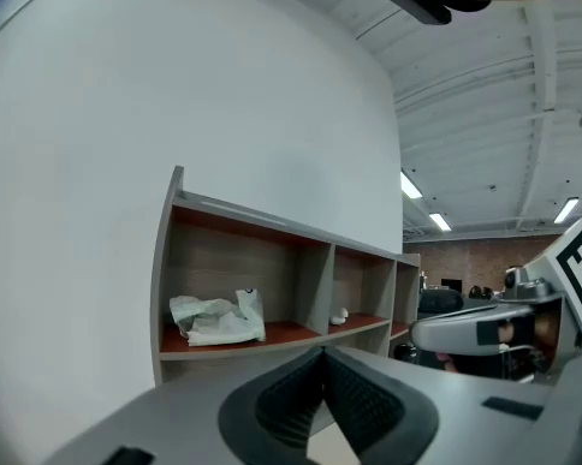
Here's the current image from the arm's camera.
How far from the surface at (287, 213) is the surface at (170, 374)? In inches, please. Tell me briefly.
Close to 18.5 in.
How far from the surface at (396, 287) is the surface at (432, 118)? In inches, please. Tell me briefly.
Close to 76.0 in.
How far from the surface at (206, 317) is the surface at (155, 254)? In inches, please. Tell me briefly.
Close to 4.7 in.
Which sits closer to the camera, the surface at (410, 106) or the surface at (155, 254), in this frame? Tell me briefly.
The surface at (155, 254) is closest.
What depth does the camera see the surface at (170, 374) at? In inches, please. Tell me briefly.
That's 11.0 in.
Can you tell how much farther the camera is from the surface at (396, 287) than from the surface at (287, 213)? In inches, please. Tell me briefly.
Just about 8.8 in.
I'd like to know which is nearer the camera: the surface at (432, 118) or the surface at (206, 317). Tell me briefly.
Going with the surface at (206, 317).
